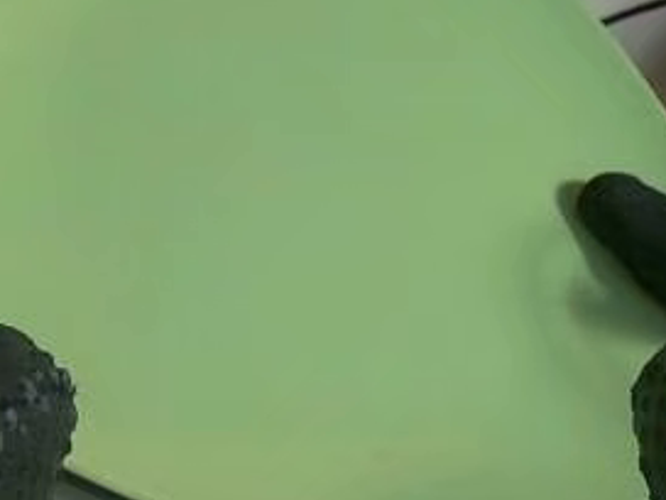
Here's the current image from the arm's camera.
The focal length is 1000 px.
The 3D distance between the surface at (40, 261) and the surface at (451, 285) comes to 3.9 in.
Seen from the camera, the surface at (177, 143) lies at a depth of 8.9 in.
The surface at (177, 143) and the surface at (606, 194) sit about 4.5 in from each other.
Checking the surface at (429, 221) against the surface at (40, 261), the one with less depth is the surface at (40, 261).
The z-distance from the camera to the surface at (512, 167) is 10.6 in.
